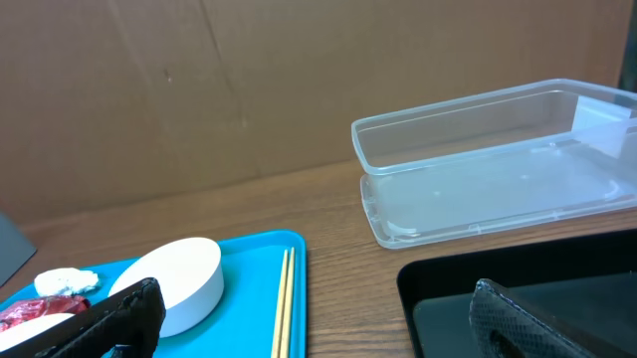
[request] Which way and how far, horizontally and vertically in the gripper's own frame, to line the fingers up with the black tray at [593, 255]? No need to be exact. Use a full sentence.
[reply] Move the gripper 24 cm to the right and 11 cm down.
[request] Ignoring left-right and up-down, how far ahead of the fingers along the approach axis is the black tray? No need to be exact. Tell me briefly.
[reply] 16 cm from the fingertips.
